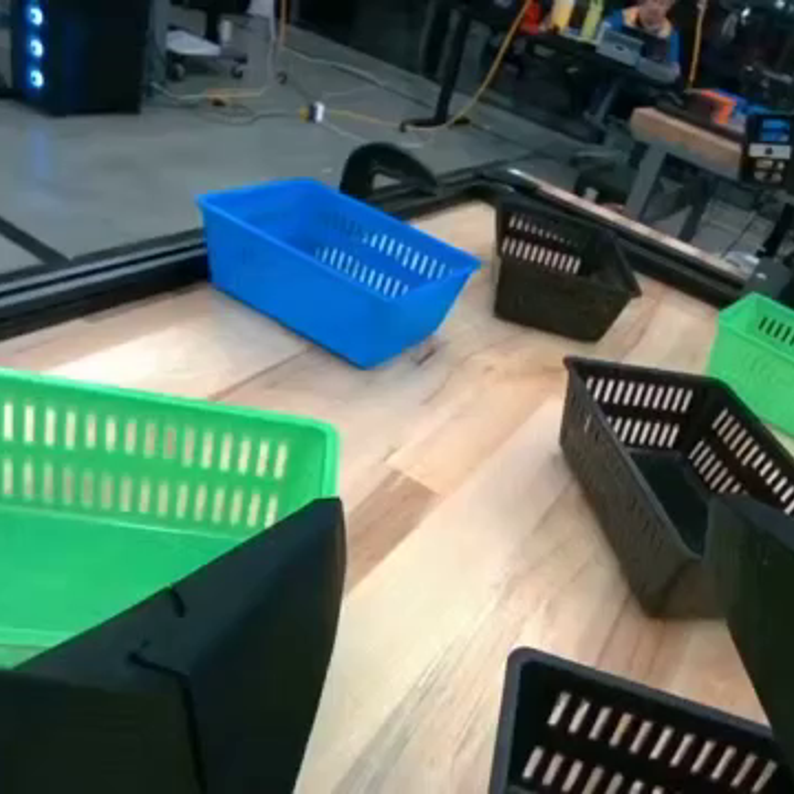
Prompt: If someone blew on the black basket seen at (598, 735) from the side facing the middle of the photo, which way would it drift in the image, left or right?
Response: right

Prompt: Which side of centre, right or left, is the only one the part of the black basket seen at (598, 735) is present in?
Response: right

